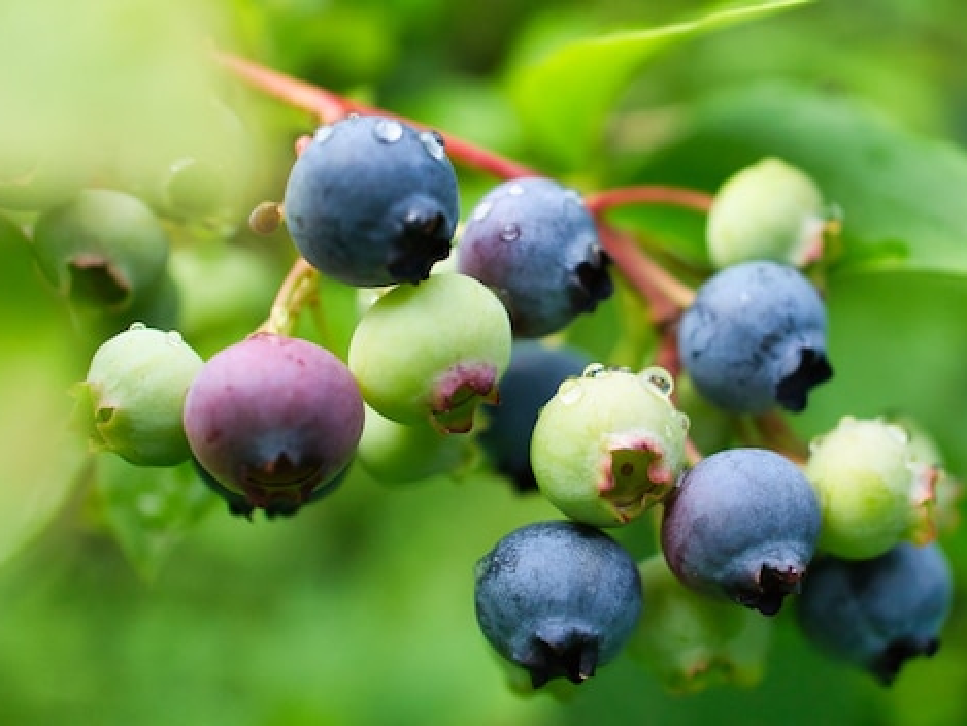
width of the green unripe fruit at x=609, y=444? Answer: 1.1 centimeters
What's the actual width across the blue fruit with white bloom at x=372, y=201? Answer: 1.3 centimeters
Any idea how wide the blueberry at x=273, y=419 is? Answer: 1.3 centimeters
